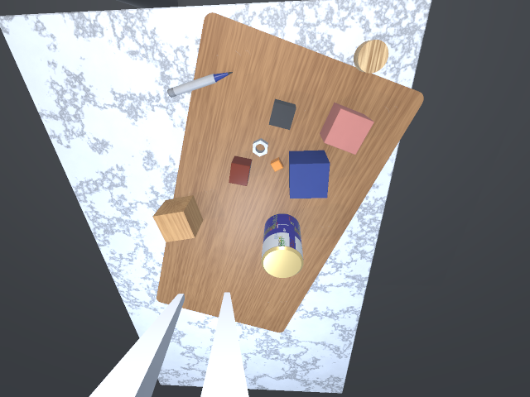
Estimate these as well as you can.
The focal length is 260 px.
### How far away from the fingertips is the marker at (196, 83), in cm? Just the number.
35.5

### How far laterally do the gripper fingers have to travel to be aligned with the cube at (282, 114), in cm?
6.6 to the right

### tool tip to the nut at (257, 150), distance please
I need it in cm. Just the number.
34.0

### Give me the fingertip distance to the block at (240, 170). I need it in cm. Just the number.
31.8

